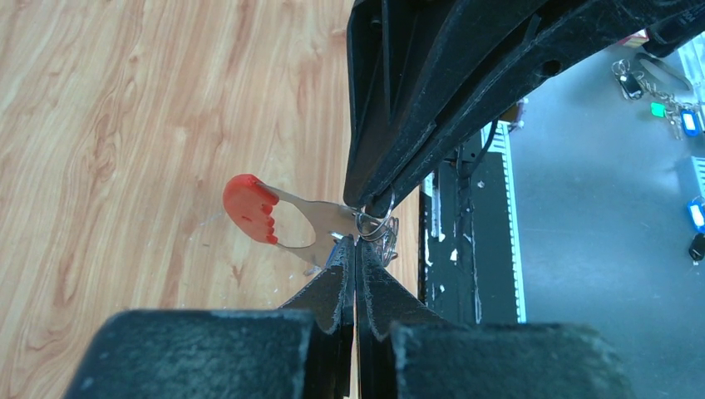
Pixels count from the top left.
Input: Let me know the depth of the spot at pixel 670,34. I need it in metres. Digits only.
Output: 0.603
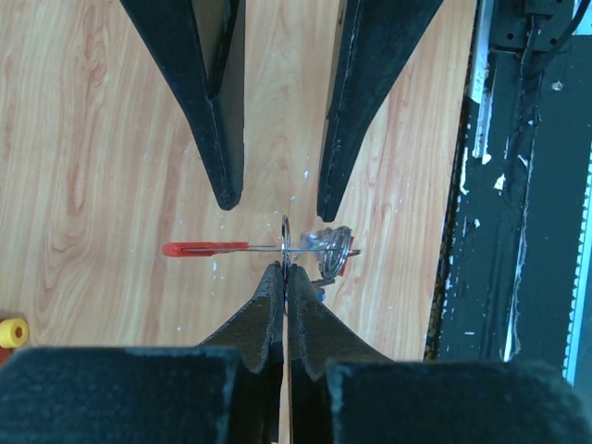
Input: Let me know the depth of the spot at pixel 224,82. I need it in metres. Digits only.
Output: 0.099
